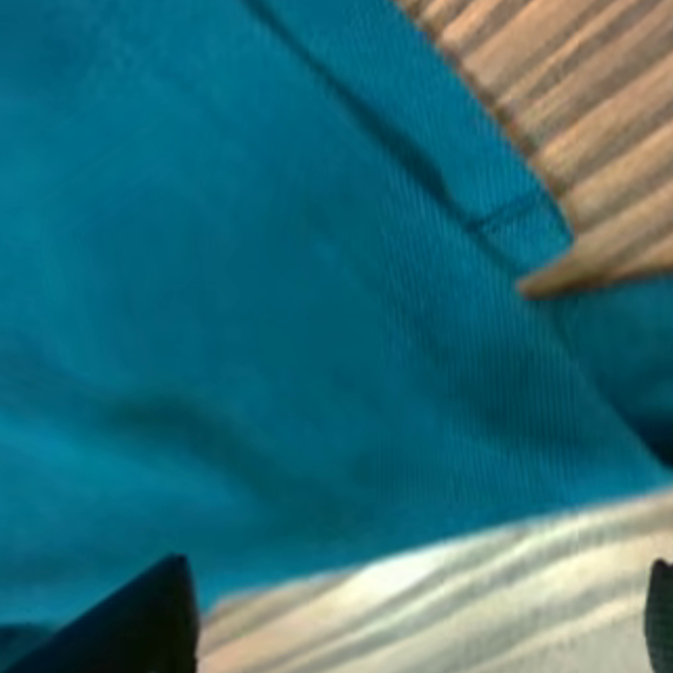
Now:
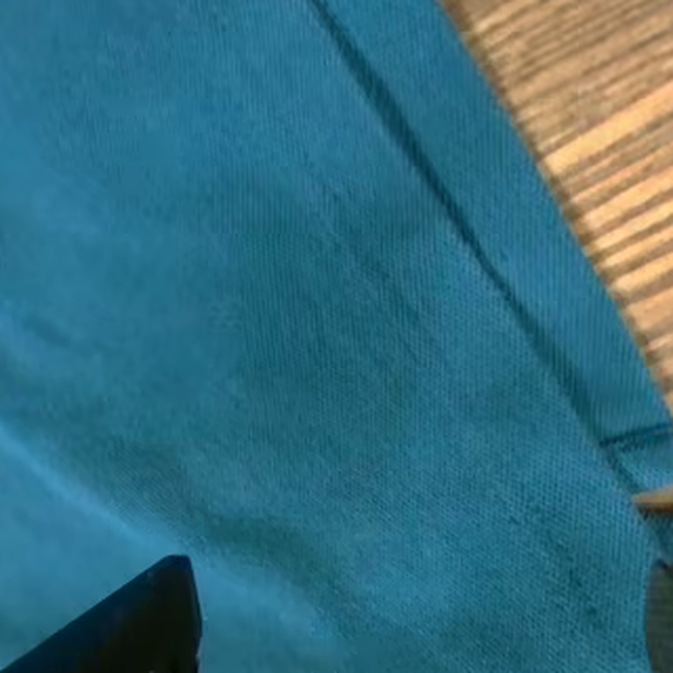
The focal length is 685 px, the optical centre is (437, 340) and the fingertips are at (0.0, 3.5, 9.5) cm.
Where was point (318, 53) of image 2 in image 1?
out of view
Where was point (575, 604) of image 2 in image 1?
[471, 407]
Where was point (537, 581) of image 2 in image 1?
[427, 392]
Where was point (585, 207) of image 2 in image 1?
out of view
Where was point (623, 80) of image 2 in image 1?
out of view
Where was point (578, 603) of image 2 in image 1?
[475, 405]
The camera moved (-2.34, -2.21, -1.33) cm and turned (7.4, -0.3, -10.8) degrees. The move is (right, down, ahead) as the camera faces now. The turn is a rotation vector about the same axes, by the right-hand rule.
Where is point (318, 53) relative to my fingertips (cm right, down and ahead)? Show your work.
In image 1: out of view, so can't triangulate
Estimated depth ≈ 12.5 cm
Right of the camera = (x - centre x) · depth / focal length = (318 - 437) · 12.5 / 685 = -2.2 cm
Down from the camera = (y - centre y) · depth / focal length = (53 - 340) · 12.5 / 685 = -5.2 cm
Offset = (right, down, depth) - fingertips = (-2.2, -5.2, 12.5) - (0.0, 3.5, 9.5) = (-2.2, -8.7, 3.0) cm
Between the fingers? no
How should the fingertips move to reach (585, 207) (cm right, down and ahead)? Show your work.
In image 1: out of view, so can't triangulate
Estimated depth ≈ 12.2 cm
Right of the camera = (x - centre x) · depth / focal length = (585 - 437) · 12.2 / 685 = 2.6 cm
Down from the camera = (y - centre y) · depth / focal length = (207 - 340) · 12.2 / 685 = -2.4 cm
Offset = (right, down, depth) - fingertips = (2.6, -2.4, 12.2) - (0.0, 3.5, 9.5) = (2.6, -5.9, 2.7) cm
Between the fingers? no
